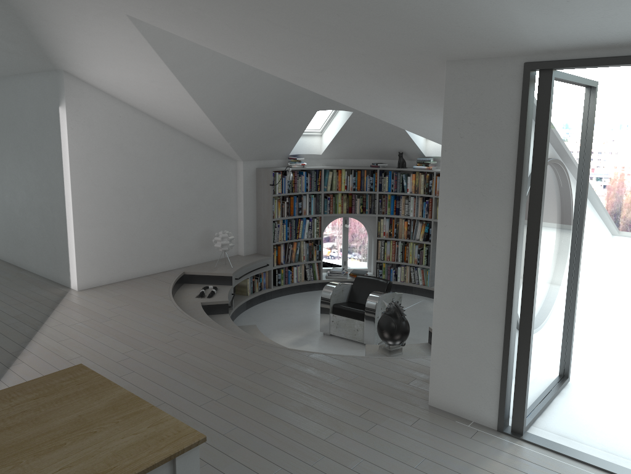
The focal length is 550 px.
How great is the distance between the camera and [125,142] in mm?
6928

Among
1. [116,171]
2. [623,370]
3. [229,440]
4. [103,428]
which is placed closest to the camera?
[103,428]

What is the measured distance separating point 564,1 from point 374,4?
3.40 feet

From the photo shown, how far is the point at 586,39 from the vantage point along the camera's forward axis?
2973 mm

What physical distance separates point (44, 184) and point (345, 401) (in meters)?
4.98

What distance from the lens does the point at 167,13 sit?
4.08 meters

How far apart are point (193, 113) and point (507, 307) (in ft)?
14.4

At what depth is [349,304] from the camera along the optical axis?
7.14 meters

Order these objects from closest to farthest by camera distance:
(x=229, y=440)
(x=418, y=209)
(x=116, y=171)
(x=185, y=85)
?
1. (x=229, y=440)
2. (x=185, y=85)
3. (x=116, y=171)
4. (x=418, y=209)

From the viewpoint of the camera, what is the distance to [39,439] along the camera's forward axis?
2136 mm

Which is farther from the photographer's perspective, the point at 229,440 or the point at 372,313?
the point at 372,313

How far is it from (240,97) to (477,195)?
3629mm

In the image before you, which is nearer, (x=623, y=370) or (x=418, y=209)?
(x=623, y=370)

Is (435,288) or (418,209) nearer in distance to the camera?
(435,288)

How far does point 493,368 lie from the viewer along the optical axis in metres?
3.66

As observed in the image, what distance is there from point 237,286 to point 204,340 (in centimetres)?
311

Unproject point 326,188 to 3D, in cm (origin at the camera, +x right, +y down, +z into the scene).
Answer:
(19, -52, 896)

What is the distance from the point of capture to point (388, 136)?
847cm

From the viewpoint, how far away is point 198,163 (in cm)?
784

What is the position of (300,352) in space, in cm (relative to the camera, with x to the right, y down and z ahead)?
(-14, 119, 493)

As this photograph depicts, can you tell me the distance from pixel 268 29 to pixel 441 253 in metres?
1.99

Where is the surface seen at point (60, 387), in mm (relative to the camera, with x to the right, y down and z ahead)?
(-1193, 780, 2551)

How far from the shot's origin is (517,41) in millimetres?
3171
